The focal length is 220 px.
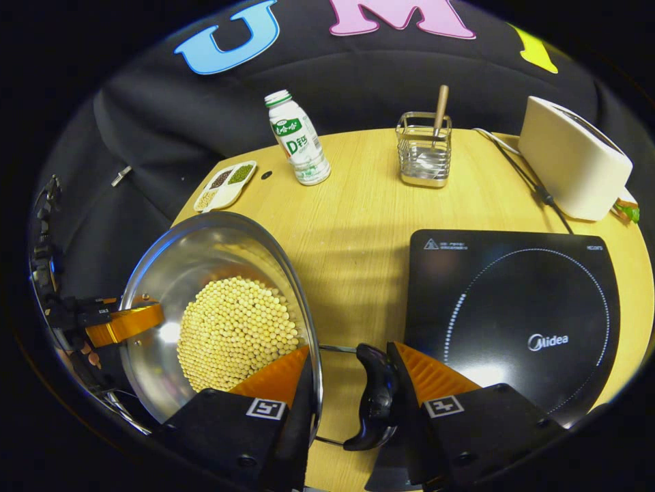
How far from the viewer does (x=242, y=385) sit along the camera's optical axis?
8.0cm

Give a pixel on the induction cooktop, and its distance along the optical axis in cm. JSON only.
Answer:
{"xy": [514, 301], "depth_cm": 12.9}

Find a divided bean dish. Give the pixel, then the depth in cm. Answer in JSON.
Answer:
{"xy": [224, 186], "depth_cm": 47.5}

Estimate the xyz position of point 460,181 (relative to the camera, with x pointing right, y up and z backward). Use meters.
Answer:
(0.208, 0.119, -0.288)

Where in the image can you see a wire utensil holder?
[423,150]

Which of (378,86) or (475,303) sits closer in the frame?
(475,303)

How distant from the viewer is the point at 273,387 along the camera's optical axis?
0.269ft

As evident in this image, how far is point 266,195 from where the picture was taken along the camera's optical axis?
0.420 m

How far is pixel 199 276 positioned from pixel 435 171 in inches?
13.57

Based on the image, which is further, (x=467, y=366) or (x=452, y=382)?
(x=467, y=366)

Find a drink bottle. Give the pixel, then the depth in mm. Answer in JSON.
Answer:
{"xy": [298, 139], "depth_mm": 309}

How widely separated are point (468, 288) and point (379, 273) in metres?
0.108

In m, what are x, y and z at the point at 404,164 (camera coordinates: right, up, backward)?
(0.110, 0.136, -0.286)

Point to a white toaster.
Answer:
(572, 167)

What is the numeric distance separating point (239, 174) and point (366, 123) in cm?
39.3

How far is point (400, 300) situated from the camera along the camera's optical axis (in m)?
0.217

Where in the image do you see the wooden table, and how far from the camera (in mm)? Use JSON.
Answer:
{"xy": [357, 232], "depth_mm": 290}

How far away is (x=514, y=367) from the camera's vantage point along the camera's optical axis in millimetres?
96

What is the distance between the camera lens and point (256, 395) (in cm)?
7.3

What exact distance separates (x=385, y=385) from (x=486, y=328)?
0.106 meters

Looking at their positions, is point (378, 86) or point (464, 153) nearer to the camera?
point (464, 153)

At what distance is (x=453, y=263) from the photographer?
0.558 feet

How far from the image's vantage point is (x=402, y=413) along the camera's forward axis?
0.061m
